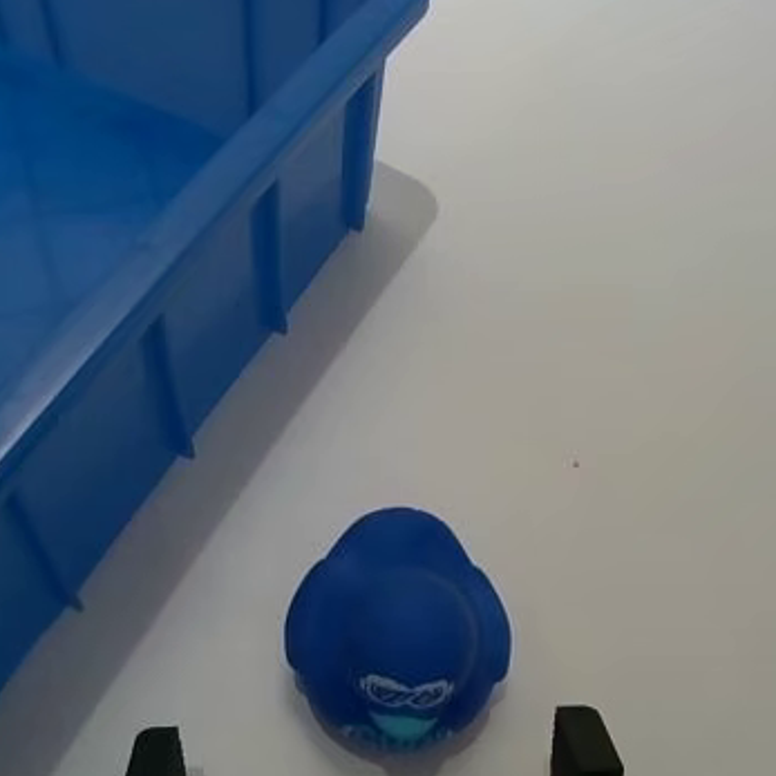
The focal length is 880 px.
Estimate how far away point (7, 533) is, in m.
0.16
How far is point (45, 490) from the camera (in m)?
0.17
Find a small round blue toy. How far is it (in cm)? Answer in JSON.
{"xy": [399, 633], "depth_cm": 16.3}
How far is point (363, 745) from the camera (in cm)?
19.4
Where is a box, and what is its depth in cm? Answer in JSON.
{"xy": [191, 276], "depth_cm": 17.5}
